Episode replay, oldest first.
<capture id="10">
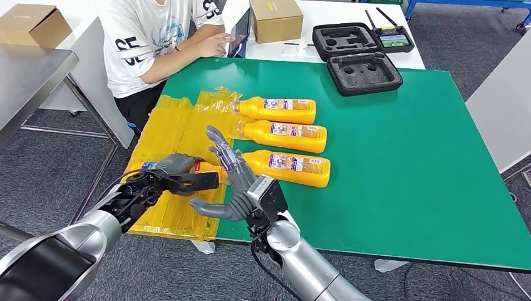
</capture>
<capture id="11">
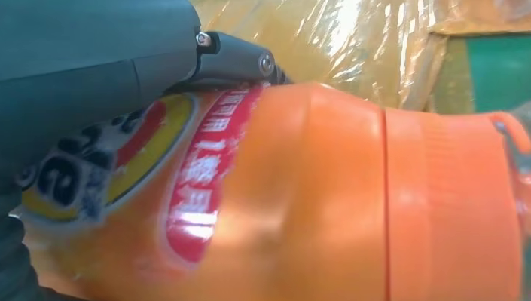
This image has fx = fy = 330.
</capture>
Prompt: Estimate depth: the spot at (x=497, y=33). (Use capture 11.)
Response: 0.192 metres, roughly.

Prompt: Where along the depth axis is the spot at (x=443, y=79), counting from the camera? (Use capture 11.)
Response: Depth: 0.182 metres.

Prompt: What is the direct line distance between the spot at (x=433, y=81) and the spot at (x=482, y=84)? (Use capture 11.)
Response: Straight line: 0.023 metres.

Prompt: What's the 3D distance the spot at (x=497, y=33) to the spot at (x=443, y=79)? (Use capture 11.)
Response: It's about 0.046 metres.

